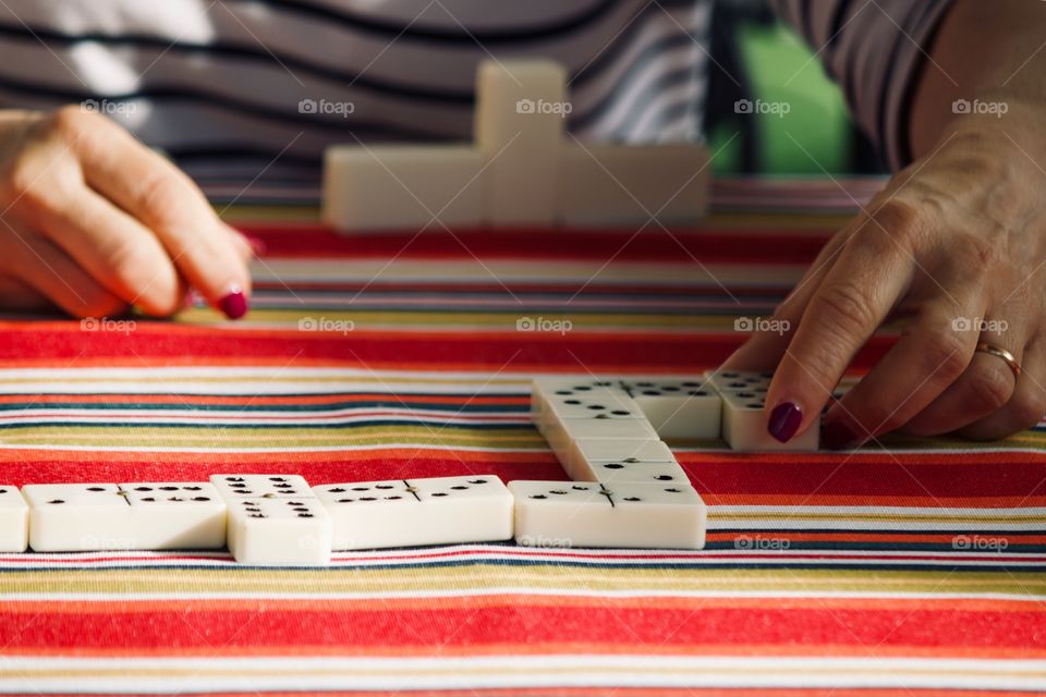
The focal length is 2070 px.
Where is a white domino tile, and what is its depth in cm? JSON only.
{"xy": [125, 515], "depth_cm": 50.1}
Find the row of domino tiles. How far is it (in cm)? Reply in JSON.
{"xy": [515, 170], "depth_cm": 75.6}
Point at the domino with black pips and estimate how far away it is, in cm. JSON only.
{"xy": [417, 512], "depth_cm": 50.8}
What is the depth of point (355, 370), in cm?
60.7
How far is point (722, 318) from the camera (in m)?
0.664
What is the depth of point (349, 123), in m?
0.832
